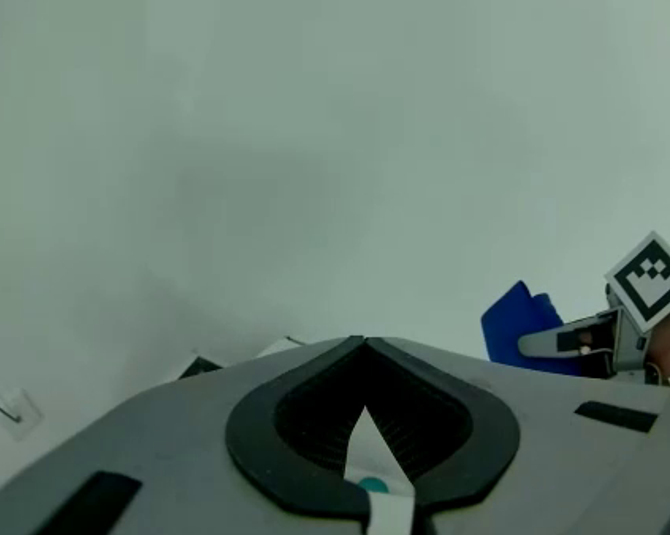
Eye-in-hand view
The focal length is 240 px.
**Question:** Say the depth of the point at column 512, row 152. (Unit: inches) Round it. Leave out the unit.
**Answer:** 16

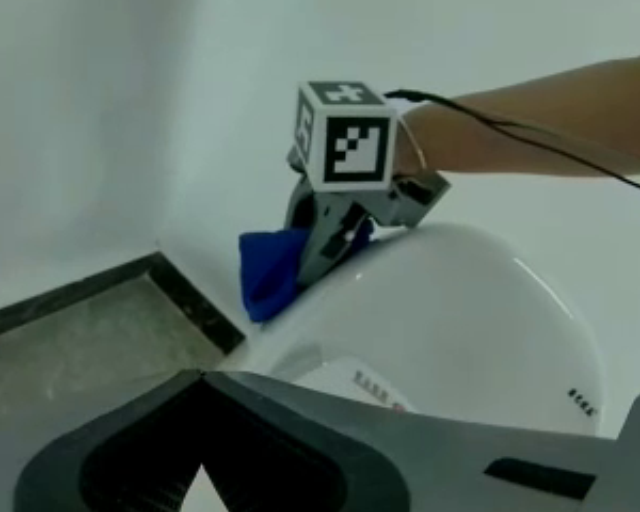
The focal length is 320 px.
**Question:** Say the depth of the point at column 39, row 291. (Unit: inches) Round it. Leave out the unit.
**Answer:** 17

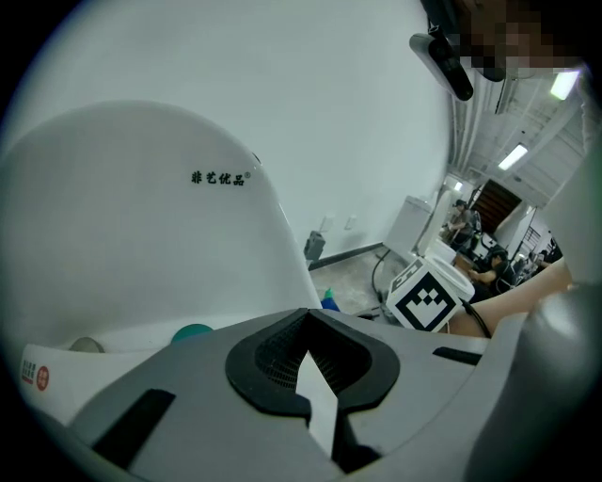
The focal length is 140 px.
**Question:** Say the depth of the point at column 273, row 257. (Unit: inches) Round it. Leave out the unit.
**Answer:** 6

